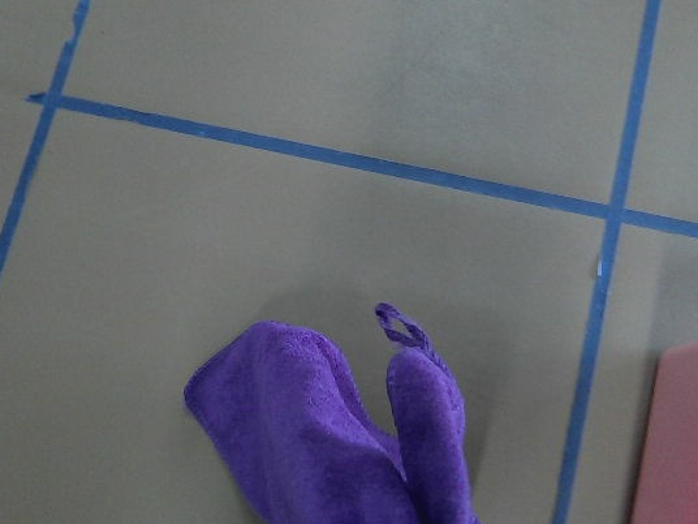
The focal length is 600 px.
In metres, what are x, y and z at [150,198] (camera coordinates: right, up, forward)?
(-0.136, 0.043, 0.419)

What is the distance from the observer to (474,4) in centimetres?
42.9

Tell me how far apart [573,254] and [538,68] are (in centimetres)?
13.3

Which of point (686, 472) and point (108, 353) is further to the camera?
point (108, 353)

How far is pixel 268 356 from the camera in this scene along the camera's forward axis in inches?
13.59

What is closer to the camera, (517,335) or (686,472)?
(686,472)

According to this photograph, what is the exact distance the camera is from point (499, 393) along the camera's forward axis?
38.3 centimetres

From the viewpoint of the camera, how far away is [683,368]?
33.8 cm

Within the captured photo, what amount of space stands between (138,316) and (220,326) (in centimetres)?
5.6

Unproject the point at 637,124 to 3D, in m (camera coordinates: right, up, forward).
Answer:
(0.197, 0.094, 0.408)

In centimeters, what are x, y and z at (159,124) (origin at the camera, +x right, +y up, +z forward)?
(-13.3, 9.6, 42.8)

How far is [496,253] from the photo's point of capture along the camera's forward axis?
399 mm

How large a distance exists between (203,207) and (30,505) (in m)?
0.222

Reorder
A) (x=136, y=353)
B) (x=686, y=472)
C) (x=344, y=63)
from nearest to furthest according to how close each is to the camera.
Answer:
(x=686, y=472) → (x=136, y=353) → (x=344, y=63)

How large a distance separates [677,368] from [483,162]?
176 mm

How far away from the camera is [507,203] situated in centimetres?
40.4

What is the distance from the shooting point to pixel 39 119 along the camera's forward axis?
1.425 feet

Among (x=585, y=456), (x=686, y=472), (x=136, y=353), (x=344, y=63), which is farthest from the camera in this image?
(x=344, y=63)

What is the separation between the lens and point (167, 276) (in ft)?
1.343

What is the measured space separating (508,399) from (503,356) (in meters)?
0.028

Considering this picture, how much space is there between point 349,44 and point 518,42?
11.9cm

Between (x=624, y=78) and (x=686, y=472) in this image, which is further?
(x=624, y=78)

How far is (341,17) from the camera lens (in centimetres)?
43.4
